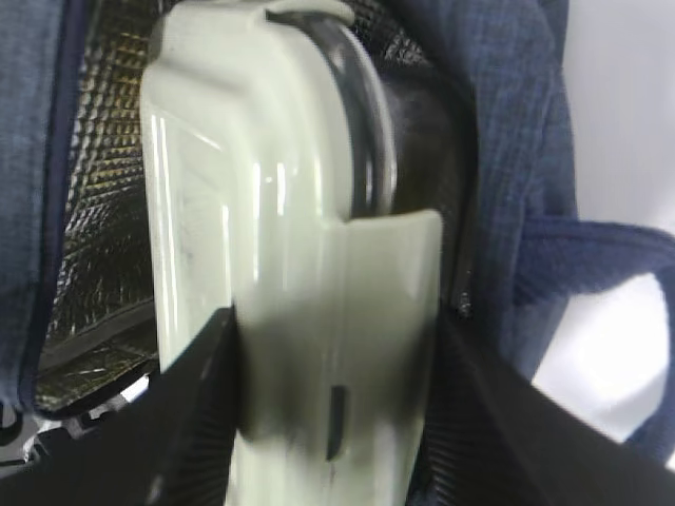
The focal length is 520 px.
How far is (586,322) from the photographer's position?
227 mm

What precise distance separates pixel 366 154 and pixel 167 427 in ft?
0.175

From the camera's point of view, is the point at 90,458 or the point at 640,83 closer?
the point at 90,458

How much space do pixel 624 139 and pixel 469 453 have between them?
17.4 centimetres

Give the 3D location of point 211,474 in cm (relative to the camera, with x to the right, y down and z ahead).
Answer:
(-2.0, 3.8, 8.2)

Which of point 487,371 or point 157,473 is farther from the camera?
point 487,371

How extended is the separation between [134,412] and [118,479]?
18 mm

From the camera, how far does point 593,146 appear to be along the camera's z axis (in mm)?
216

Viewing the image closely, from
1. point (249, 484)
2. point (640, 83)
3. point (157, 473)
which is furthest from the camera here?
point (640, 83)

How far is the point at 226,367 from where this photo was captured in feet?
0.297

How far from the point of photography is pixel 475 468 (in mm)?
77

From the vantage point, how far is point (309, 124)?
89mm

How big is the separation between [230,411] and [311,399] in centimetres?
1.5

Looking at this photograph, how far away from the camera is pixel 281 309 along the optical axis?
0.096 metres

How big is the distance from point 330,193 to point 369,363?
0.107 ft

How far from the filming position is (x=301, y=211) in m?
0.090

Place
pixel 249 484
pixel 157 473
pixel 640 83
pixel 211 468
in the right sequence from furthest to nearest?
pixel 640 83 > pixel 249 484 > pixel 211 468 > pixel 157 473

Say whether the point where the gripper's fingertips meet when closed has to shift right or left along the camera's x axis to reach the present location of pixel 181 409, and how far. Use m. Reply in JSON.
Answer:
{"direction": "left", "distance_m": 0.022}

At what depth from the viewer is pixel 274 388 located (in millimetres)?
102

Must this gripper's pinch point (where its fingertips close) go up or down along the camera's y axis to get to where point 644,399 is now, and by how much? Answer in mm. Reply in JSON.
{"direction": "down", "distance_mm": 43}

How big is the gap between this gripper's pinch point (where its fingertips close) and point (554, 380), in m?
0.158

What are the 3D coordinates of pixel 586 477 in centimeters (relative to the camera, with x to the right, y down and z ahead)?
(2.9, 2.8, 6.0)

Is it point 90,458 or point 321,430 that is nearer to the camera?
point 90,458

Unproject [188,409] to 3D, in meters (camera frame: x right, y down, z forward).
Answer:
(-0.022, 0.026, 0.077)

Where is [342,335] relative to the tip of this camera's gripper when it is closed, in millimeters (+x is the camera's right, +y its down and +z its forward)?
(2, -7, -28)

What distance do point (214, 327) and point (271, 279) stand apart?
0.062 feet

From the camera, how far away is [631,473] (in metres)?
0.061
